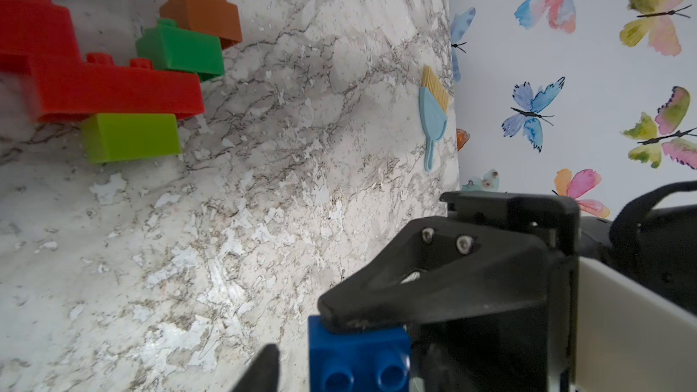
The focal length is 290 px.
### What is the lateral distance, with direction, from the gripper tips to the lime green brick @ x=118, y=136 (cm)? No need to be exact.
10 to the left

### What is the lateral distance, with direction, from the gripper tips to the orange brick @ x=203, y=14 (cm)? No need to be exact.
8 to the left

### What's the approach distance from the fingertips to the orange brick @ x=203, y=14 (cm)? No need to be exact. Digits only.
12

### Estimate the distance between the fingertips and the blue brick @ x=359, y=365. [cm] No need to be exact. Digits only.
2

